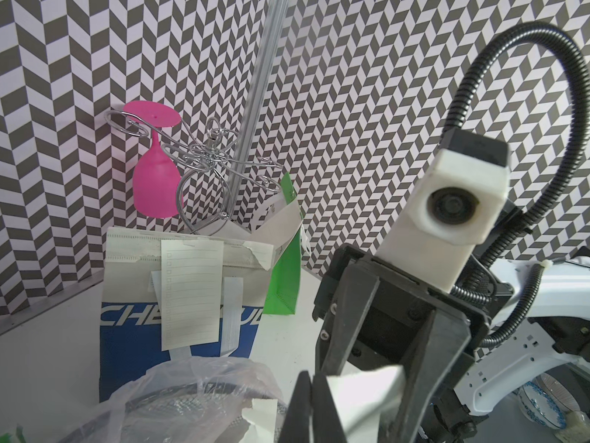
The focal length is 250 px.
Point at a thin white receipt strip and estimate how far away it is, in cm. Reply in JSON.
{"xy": [191, 259], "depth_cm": 29.7}
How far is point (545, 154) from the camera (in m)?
0.54
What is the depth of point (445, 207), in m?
0.12
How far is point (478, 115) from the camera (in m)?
0.55
